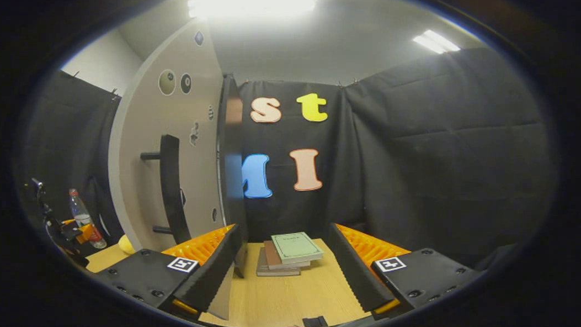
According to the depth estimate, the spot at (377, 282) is 6 cm from the camera.
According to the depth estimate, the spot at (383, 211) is 79 cm from the camera.
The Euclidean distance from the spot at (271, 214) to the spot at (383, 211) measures 60 cm.
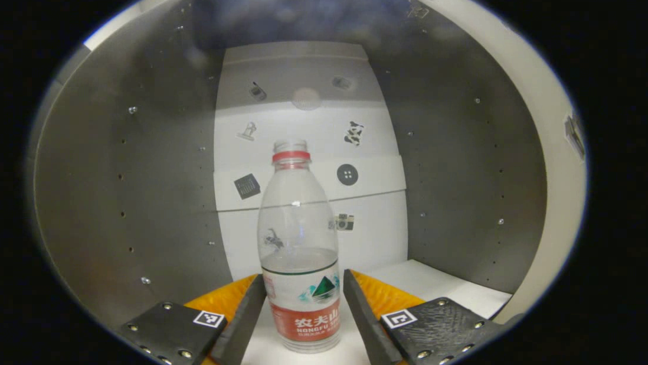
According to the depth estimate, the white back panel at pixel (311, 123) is 35 cm from the camera.
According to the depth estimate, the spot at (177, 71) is 15 cm from the camera.
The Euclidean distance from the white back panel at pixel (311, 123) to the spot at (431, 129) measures 23 cm.
